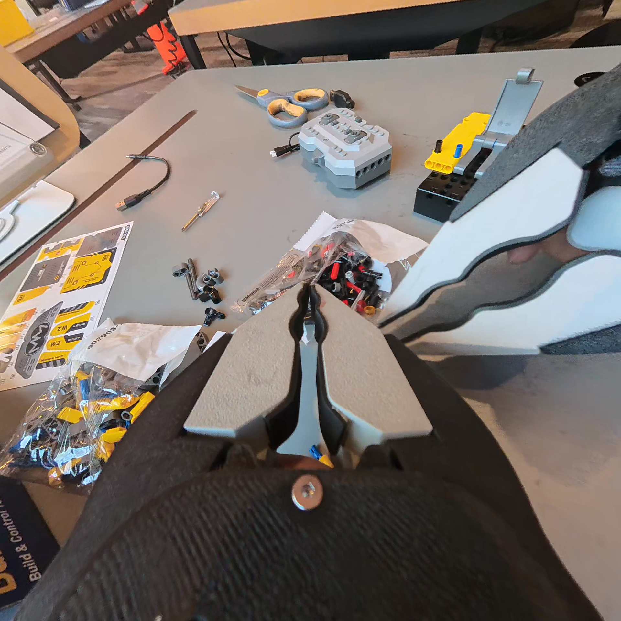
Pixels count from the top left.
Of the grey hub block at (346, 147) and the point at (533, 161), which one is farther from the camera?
The grey hub block at (346, 147) is farther.

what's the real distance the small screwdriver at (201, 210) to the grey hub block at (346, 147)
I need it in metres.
About 0.167 m, straight-line.

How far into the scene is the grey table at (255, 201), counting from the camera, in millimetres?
Roughly 286 mm from the viewpoint.

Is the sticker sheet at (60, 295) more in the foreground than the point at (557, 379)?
no

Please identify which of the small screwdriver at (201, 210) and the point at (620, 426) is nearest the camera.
The point at (620, 426) sits closer.

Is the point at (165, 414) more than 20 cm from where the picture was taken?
no

